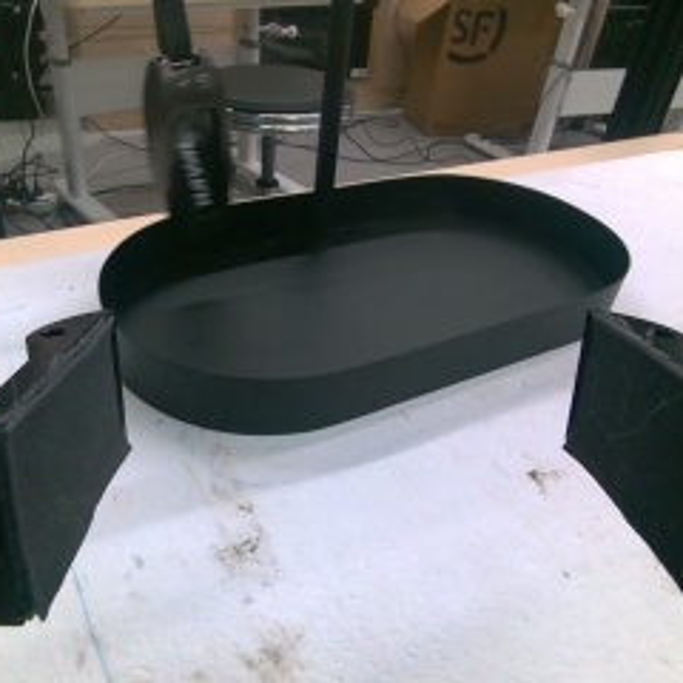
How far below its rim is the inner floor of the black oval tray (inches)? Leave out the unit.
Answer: 1.1
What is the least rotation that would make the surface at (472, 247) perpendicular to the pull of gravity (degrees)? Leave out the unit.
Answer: 3
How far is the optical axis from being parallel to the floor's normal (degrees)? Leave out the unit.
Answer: 56
